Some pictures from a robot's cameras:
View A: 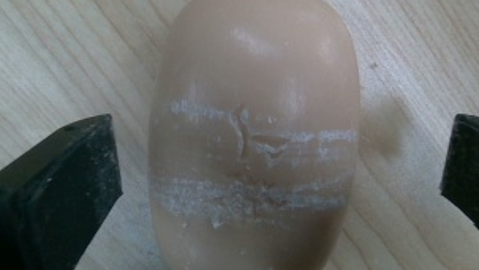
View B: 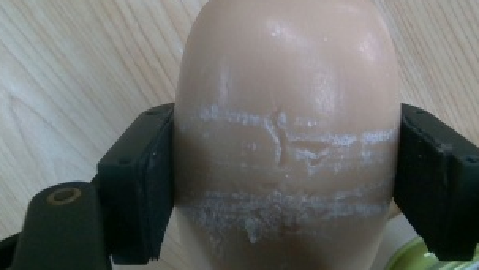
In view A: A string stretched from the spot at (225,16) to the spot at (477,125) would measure 6.3 cm.
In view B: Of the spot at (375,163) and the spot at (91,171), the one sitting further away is the spot at (91,171).
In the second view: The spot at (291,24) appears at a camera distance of 7.2 cm.
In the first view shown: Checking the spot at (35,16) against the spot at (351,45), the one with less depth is the spot at (351,45).
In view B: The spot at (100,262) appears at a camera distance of 5.4 cm.
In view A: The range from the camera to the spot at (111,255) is 12.4 cm.
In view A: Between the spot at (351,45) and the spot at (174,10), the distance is 5.5 cm.
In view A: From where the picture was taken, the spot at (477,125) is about 7.5 cm away.
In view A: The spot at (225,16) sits 7.7 cm from the camera.
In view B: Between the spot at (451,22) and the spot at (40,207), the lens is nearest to the spot at (40,207).
